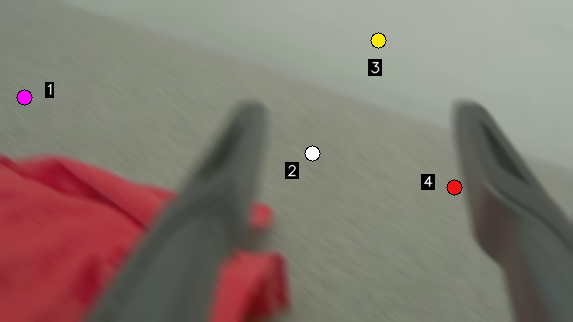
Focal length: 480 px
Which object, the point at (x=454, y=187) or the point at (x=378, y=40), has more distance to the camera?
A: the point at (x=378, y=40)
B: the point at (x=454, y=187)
A

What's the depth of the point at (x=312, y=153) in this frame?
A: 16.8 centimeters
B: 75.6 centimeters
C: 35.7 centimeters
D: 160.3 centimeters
C

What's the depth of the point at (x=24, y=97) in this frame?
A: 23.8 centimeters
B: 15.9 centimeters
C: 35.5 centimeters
C

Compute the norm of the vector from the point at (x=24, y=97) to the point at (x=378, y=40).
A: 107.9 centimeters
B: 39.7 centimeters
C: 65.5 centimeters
B

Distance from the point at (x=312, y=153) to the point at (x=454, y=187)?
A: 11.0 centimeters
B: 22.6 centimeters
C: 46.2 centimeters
A

